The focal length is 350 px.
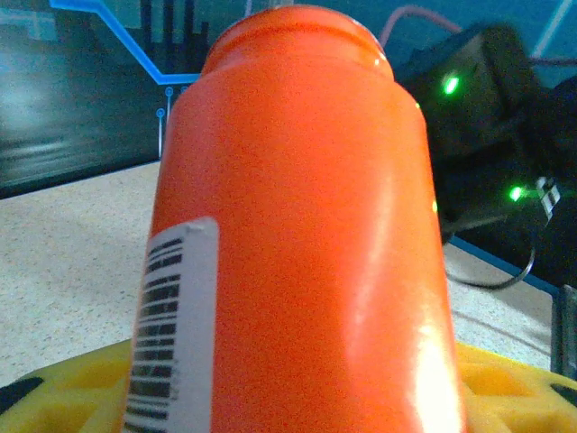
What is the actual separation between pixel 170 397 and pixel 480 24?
0.245 meters

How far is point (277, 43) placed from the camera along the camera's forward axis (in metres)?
0.061

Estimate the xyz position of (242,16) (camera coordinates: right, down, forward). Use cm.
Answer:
(-9.3, -40.9, 71.5)

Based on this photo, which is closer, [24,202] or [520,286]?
[24,202]

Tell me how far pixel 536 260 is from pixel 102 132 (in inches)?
31.62

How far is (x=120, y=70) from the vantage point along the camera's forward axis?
567 millimetres

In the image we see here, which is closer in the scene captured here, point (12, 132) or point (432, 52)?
point (432, 52)

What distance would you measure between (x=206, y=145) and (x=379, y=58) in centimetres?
4.1

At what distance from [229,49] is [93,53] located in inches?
22.73

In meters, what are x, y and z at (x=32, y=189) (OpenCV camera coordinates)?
(-0.395, -0.040, 0.537)

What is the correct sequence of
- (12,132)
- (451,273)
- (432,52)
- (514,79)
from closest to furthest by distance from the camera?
1. (514,79)
2. (432,52)
3. (12,132)
4. (451,273)

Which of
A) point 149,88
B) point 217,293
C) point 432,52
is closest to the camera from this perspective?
point 217,293

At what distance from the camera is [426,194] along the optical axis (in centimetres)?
5.9

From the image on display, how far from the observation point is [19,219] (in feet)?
1.526

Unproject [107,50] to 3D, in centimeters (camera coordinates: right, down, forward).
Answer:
(-27.9, -25.5, 53.6)

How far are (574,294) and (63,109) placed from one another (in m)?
0.891

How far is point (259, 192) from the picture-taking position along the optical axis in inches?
1.96

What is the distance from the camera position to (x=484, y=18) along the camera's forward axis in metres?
0.567

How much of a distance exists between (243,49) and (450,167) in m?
0.204

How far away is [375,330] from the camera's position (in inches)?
1.79

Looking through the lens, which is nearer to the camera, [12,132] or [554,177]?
[554,177]

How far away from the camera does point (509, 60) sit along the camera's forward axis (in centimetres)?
19.5

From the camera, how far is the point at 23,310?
35.6 cm
